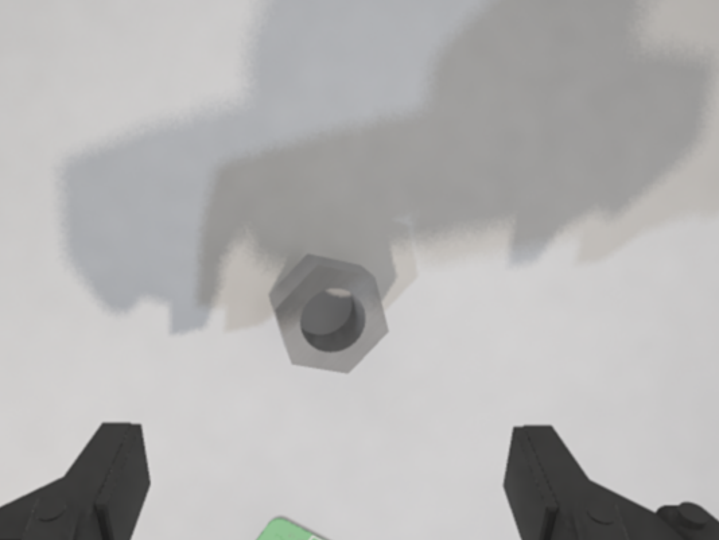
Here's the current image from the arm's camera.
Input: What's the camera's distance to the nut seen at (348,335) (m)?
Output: 0.157
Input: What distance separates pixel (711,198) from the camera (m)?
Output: 0.186
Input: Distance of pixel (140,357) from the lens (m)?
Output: 0.153
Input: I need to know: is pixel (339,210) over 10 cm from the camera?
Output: Yes
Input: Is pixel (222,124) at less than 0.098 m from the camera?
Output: No
